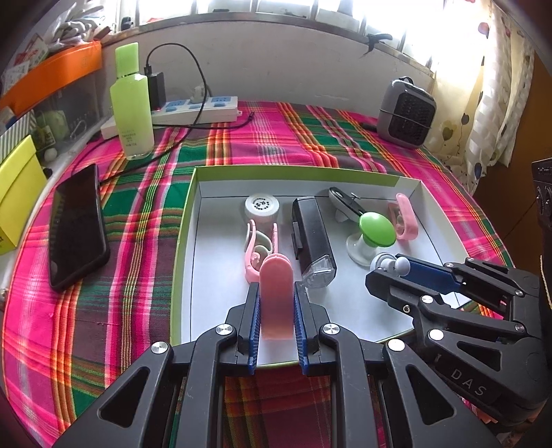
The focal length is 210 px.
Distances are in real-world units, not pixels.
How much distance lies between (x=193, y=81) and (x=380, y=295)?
1.779ft

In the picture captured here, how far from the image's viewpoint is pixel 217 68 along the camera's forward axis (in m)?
0.37

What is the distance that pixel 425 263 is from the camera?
121 millimetres

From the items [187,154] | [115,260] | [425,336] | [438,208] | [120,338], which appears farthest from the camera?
[187,154]

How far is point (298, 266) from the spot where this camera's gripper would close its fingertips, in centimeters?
3.0

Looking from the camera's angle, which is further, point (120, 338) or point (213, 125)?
point (213, 125)

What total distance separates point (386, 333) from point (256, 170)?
165 millimetres

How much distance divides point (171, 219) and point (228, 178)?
6.1cm

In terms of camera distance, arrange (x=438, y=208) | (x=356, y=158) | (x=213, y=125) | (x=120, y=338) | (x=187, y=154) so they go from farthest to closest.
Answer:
(x=213, y=125)
(x=356, y=158)
(x=187, y=154)
(x=438, y=208)
(x=120, y=338)

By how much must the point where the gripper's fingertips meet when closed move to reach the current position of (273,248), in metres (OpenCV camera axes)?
(-0.002, -0.025, 0.014)

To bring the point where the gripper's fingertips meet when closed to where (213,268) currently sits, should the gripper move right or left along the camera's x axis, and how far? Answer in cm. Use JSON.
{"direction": "left", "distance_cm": 4.4}

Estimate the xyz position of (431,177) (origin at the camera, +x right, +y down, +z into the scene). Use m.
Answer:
(0.277, -0.101, 0.294)

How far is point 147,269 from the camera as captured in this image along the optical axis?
13.8 cm

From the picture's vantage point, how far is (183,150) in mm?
235

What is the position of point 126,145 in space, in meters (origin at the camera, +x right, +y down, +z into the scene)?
(-0.187, -0.111, 0.202)

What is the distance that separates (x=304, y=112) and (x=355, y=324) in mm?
391

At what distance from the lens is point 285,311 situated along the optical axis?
0.341 ft

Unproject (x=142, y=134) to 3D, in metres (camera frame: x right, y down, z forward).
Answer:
(-0.164, -0.123, 0.203)

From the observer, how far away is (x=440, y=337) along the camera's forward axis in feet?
0.21

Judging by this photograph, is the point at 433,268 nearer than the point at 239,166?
Yes

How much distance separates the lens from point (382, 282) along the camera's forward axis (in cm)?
12.1

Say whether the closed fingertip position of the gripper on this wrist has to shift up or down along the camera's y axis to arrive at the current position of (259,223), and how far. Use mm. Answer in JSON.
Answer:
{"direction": "up", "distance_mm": 42}

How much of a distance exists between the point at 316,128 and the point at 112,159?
0.32 metres

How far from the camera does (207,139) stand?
257 millimetres

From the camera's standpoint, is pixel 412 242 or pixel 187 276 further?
pixel 412 242

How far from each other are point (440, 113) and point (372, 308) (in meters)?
0.70

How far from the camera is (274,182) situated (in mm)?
183
